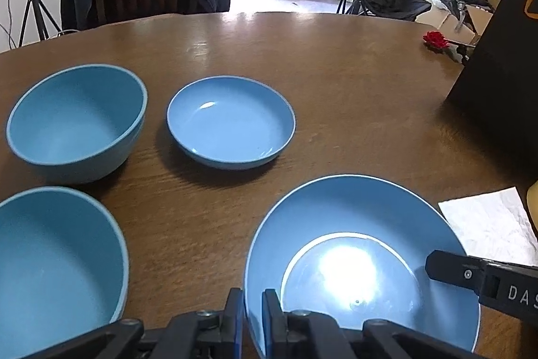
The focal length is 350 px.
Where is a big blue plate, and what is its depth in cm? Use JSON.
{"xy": [359, 264], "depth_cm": 19.9}
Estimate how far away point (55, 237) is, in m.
0.276
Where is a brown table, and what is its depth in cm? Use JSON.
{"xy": [350, 86], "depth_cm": 50.2}
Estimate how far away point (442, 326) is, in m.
0.177
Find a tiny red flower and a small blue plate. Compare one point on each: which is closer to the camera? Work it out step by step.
Tiny red flower: pixel (435, 39), depth ≈ 64.0 cm
Small blue plate: pixel (231, 128), depth ≈ 40.5 cm
Depths: 40.5 < 64.0
Closer: small blue plate
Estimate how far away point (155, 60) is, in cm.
47.3
